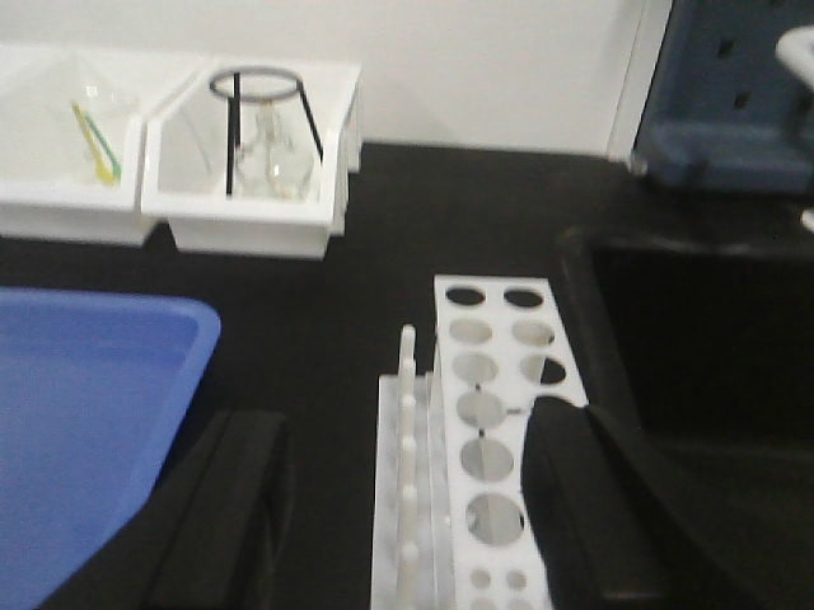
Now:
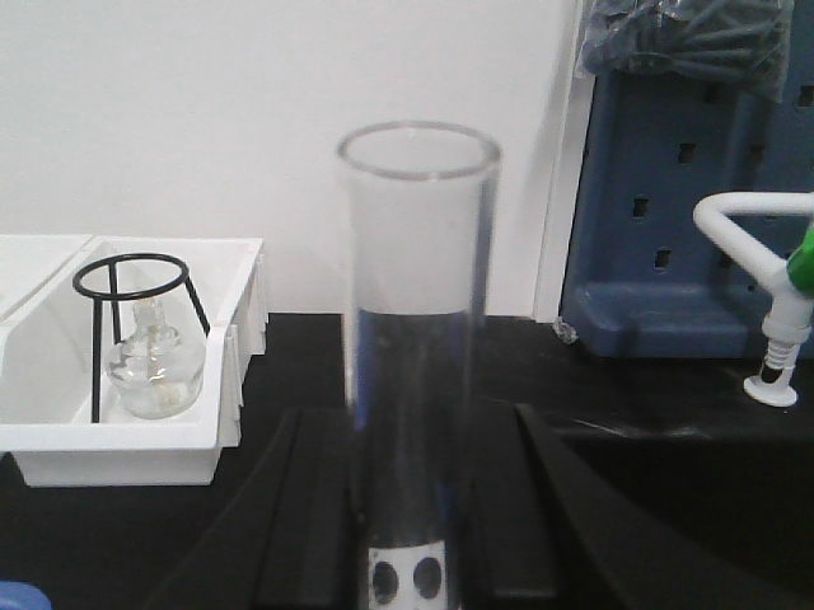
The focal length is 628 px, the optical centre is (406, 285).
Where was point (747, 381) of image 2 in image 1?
[805, 213]
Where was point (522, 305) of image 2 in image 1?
[597, 144]
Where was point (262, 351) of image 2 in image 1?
[358, 170]
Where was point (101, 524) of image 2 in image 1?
[239, 280]
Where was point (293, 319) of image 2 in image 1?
[383, 146]
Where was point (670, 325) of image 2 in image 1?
[739, 160]
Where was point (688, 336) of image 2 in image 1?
[755, 170]
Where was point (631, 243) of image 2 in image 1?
[712, 82]
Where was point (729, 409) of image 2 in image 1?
[783, 237]
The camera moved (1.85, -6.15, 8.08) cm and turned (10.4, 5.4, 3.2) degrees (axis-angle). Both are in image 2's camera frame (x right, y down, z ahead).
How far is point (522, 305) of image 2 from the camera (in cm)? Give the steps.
Match in image 1: (597, 144)
Lens distortion: small
With the camera's turn undone = (597, 144) rotated by (-10.4, -5.4, -3.2) degrees = (525, 254)
Shift in y = 254 - 305 = -51 px
Pixels from centre = 254 - 285 = -31 px
Depth = (focal length * move down - pixels from centre * move ahead) / shift = (628 * (-6.15) - (-31) * 8.08) / (-51) = (-3862.2 - (-250.48)) / (-51) = -3611.72 / (-51) = 70.8 cm
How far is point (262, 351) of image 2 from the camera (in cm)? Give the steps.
Match in image 1: (358, 170)
Lens distortion: small
With the camera's turn undone = (358, 170) rotated by (-10.4, -5.4, -3.2) degrees = (296, 289)
Shift in y = 289 - 351 = -62 px
Pixels from centre = 289 - 285 = 4 px
Depth = (focal length * move down - pixels from centre * move ahead) / shift = (628 * (-6.15) - 4 * 8.08) / (-62) = (-3862.2 - 32.32) / (-62) = -3894.52 / (-62) = 62.8 cm
